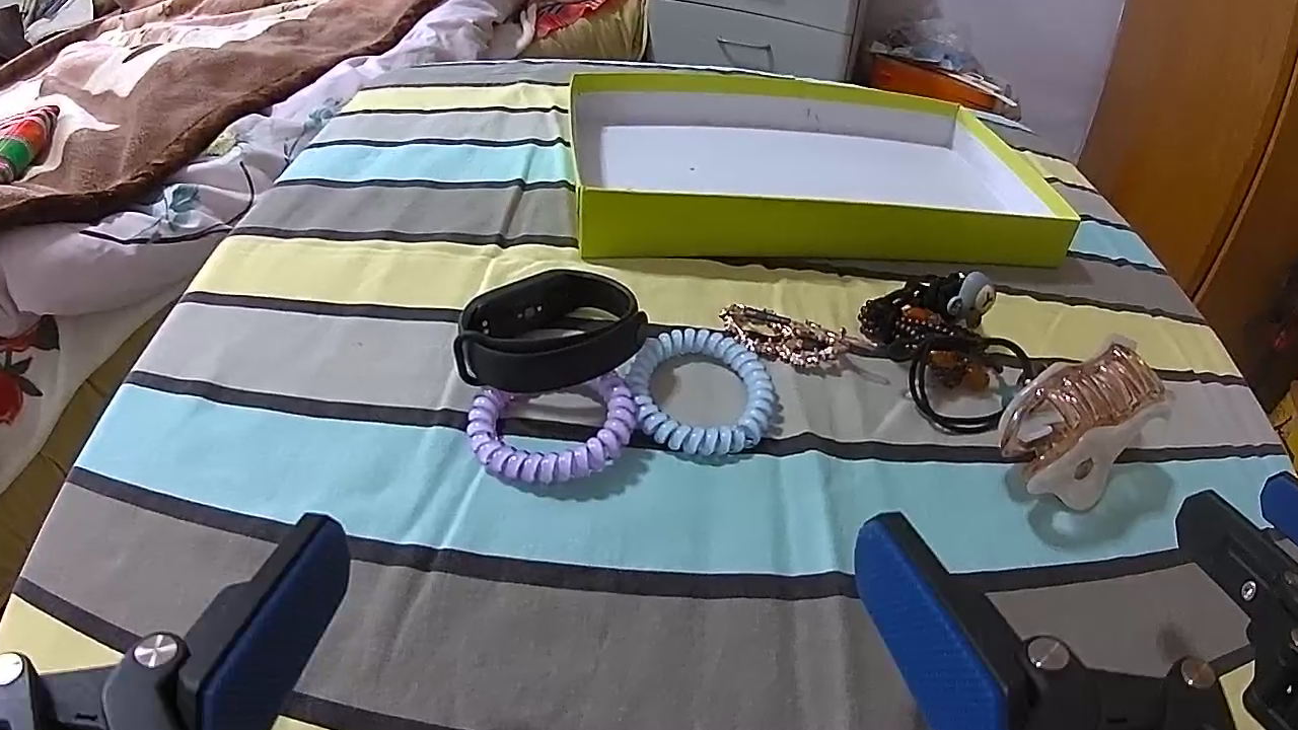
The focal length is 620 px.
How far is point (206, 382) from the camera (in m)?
0.210
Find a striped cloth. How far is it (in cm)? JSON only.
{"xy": [610, 715], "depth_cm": 13.4}
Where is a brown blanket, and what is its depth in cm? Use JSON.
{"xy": [149, 83], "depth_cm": 59.0}
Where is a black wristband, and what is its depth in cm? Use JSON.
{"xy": [504, 353], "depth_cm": 19.4}
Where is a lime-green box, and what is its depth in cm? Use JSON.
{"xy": [751, 165], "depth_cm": 33.5}
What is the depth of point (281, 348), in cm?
22.5
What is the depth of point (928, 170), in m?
0.353
